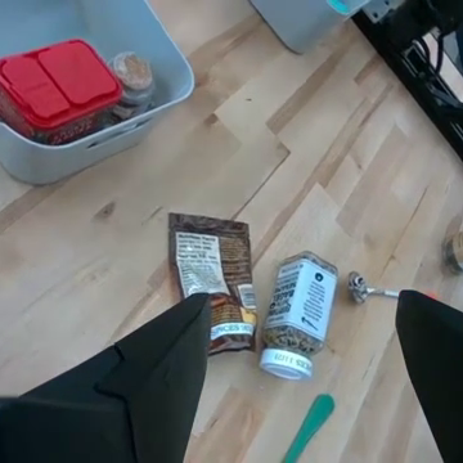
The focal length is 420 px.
The left-right offset of the brown packet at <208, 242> with respect to the end effector is 6.4 cm left.
In the wrist camera image, pointing straight at the red-lidded container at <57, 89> requires the gripper to move up.
Distance from the fingertips to the jar at <295, 329>: 24.6 cm.
Along the tool axis, the brown packet sits beyond the tool tip by 24.9 cm.
In the gripper's forward direction, the gap from the tips to the red-lidded container measures 16.7 cm.
